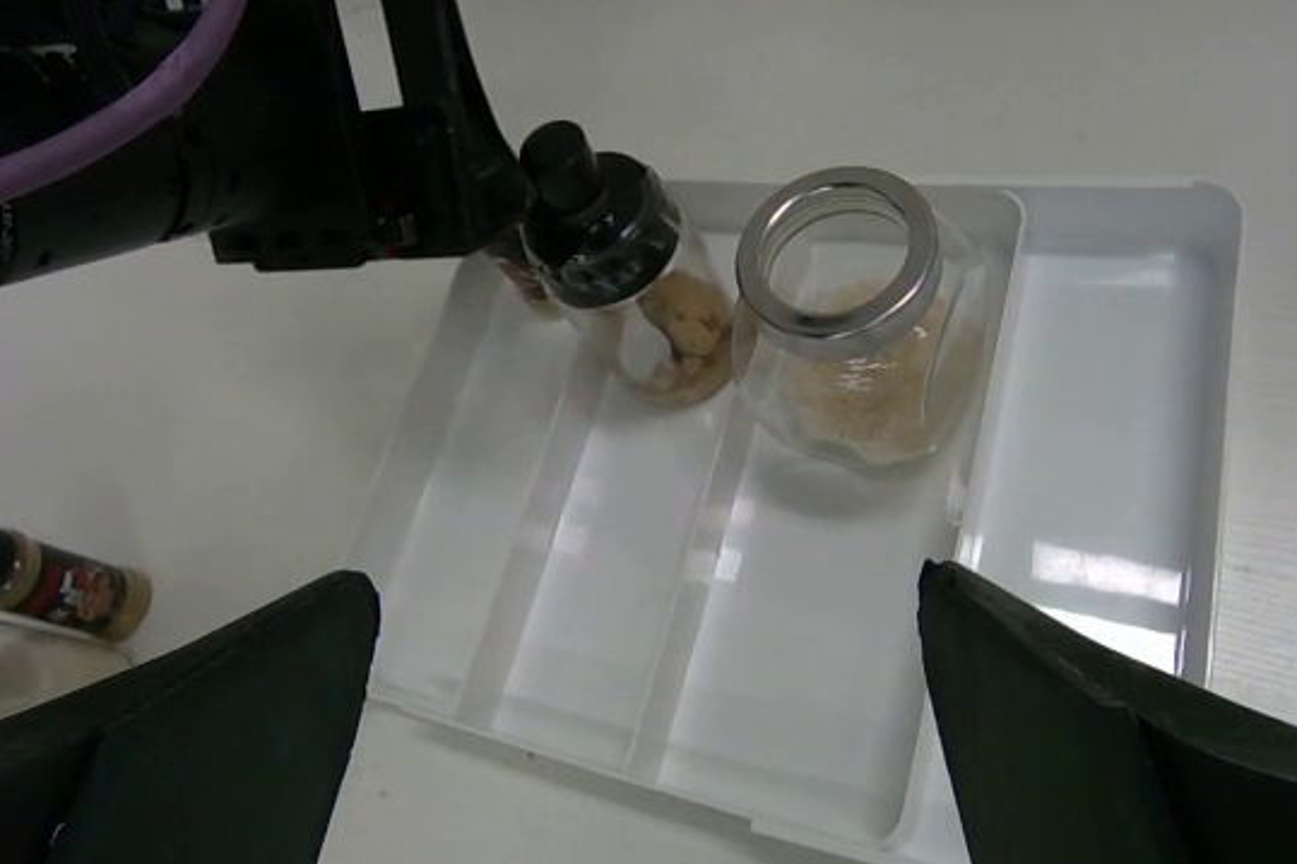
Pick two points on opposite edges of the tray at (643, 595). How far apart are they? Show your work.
True size ≈ 35.9 cm
Edges: (376, 488), (1216, 545)
Apparent size = √((1216 - 376)² + (545 - 488)²) = 842 px
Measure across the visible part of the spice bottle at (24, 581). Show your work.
True size ≈ 3.6 cm
Edges: (17, 613), (35, 539)
Apparent size = √((35 - 17)² + (613 - 539)²) = 76 px
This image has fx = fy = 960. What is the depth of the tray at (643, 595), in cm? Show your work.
Depth = focal length · true size / apparent size = 960 · 35.9 / 842 = 40.9 cm
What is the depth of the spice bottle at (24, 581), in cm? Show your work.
Depth = focal length · true size / apparent size = 960 · 3.6 / 76 = 45.5 cm
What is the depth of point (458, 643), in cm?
43.1
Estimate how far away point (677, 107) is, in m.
0.514
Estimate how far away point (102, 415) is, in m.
0.571
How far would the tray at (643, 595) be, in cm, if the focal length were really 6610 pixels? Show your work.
Depth = focal length · true size / apparent size = 6610 · 35.9 / 842 = 281.8 cm
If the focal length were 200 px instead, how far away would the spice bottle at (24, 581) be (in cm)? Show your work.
Depth = focal length · true size / apparent size = 200 · 3.6 / 76 = 9.5 cm
